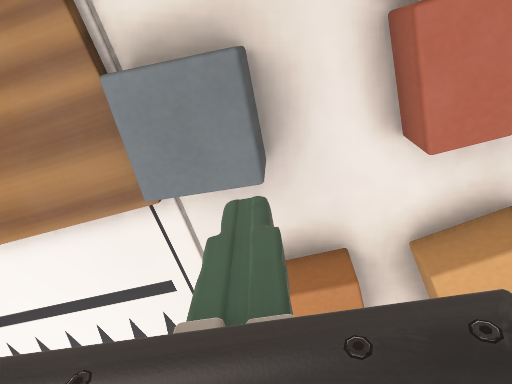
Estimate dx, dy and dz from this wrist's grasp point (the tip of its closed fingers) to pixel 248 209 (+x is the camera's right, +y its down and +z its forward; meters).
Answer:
(0.000, -0.004, -0.015)

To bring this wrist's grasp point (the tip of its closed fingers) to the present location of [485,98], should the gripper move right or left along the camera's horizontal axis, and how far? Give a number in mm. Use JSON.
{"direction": "right", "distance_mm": 139}

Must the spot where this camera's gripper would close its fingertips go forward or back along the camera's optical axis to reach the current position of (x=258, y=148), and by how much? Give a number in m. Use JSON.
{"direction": "forward", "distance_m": 0.068}

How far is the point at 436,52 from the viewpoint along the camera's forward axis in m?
0.183

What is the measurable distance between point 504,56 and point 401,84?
0.058m

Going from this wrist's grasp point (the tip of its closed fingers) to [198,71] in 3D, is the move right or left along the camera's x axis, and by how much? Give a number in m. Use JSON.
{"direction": "left", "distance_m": 0.032}

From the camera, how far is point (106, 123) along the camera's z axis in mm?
250

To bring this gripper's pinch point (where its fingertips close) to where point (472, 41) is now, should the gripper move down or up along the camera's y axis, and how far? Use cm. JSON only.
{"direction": "up", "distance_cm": 9.5}

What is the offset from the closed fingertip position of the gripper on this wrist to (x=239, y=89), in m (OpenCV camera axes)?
(-0.007, -0.075, 0.047)

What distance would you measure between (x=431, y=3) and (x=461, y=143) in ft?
0.277

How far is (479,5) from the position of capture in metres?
0.173

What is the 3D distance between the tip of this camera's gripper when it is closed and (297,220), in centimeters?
14.6

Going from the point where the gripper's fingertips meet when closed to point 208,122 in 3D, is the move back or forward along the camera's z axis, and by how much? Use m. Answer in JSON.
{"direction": "forward", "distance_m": 0.057}

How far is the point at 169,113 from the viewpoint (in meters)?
0.208

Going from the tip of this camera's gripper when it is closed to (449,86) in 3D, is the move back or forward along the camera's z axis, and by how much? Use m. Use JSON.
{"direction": "forward", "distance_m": 0.038}

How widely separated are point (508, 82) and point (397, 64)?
0.213 ft

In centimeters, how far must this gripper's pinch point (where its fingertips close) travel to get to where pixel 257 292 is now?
6.5

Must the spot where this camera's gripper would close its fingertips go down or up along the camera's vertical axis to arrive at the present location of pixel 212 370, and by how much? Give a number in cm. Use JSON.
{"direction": "down", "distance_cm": 1.9}

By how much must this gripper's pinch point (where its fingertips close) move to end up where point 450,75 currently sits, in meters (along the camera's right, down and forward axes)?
(0.116, -0.079, 0.036)

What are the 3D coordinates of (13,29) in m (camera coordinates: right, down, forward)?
(-0.169, -0.113, 0.226)
